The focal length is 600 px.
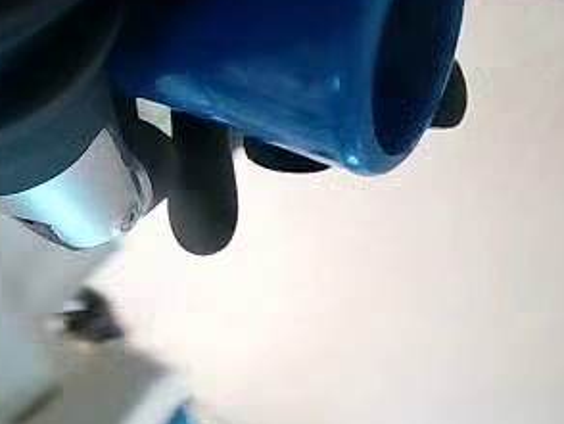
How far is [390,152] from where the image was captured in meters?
0.09

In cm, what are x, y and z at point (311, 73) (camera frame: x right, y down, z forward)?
(0.4, -1.8, 7.7)

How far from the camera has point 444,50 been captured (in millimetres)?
103

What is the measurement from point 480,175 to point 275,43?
0.63 m

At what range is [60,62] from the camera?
6.3cm

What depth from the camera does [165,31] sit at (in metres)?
0.09

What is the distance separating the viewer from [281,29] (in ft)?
0.26

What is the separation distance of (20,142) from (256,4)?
37mm

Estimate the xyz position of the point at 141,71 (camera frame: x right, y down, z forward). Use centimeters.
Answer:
(-2.2, -2.2, 9.3)

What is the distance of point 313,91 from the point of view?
78 mm

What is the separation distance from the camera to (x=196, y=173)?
0.448 feet

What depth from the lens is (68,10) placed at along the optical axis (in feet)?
0.20

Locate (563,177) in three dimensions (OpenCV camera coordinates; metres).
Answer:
(0.278, -0.036, 0.641)

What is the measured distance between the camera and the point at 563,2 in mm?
526

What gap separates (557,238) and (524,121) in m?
0.15
